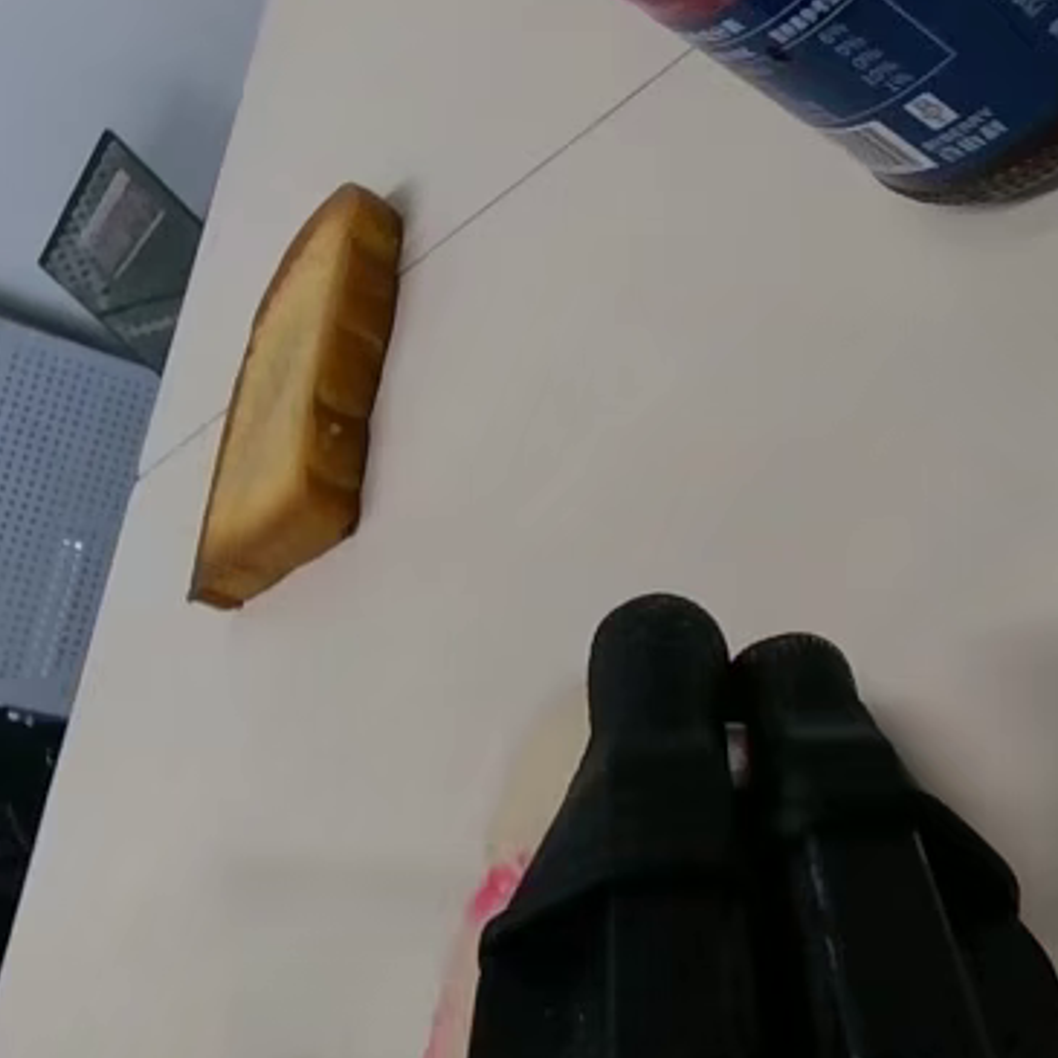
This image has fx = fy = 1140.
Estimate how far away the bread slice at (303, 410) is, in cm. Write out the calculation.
Real size ~ 13.9 cm
Edges: (266, 587), (351, 187)
Size in pixels = sqrt((351 - 266)**2 + (587 - 187)**2) = 409 px
Distance from the camera = focal length * real size / size in pixels = 1140 * 13.9 / 409 = 38.7 cm
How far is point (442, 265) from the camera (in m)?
0.346
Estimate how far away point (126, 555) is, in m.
0.647
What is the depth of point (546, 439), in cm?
25.9
